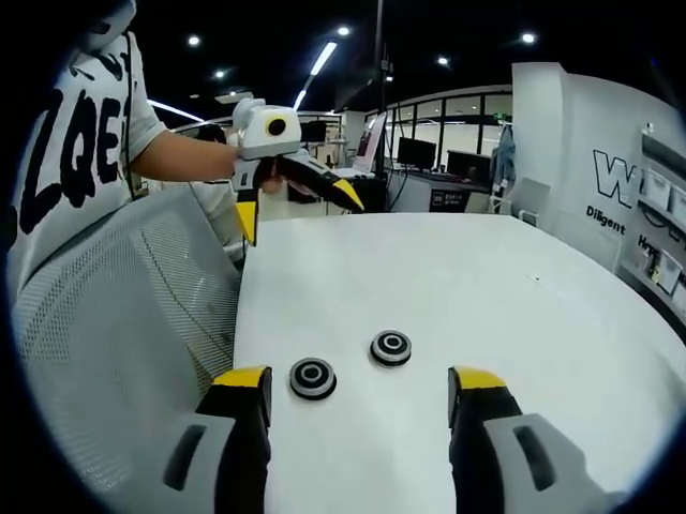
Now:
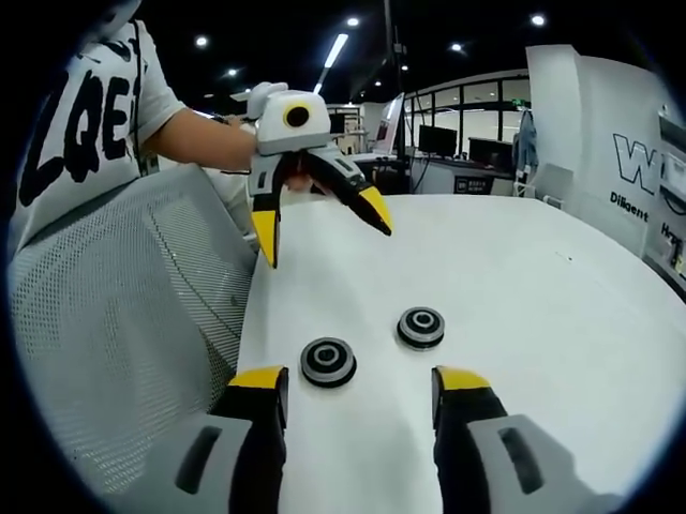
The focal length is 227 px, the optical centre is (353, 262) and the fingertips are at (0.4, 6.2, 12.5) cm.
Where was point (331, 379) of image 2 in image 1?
[315, 393]
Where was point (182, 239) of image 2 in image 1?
[172, 258]
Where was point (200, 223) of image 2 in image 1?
[188, 241]
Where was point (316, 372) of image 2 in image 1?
[303, 387]
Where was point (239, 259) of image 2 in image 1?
[224, 275]
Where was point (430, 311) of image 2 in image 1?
[399, 334]
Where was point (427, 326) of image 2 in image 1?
[396, 347]
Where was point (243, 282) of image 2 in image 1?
[228, 296]
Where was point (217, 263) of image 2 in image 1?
[203, 280]
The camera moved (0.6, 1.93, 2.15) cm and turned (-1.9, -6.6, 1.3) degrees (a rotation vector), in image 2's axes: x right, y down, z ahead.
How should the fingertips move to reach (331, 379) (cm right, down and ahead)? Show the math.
Same point in image 1: (315, 393)
Lens distortion: too large to triangulate
Depth ≈ 14.8 cm
Right of the camera ≈ -1.6 cm
Down from the camera ≈ 8.5 cm
From the fingertips = (right, down, depth) - fingertips = (-1.6, 8.5, 14.8) - (0.4, 6.2, 12.5) = (-2.0, 2.3, 2.3) cm
Between the fingers? no
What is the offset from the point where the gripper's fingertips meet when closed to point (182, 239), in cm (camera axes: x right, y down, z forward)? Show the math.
Same point in image 1: (172, 258)
Lens distortion: too large to triangulate
Depth ≈ 20.6 cm
Right of the camera ≈ -19.7 cm
Down from the camera ≈ -2.6 cm
From the fingertips = (right, down, depth) - fingertips = (-19.7, -2.6, 20.6) - (0.4, 6.2, 12.5) = (-20.1, -8.8, 8.1) cm
Between the fingers? no
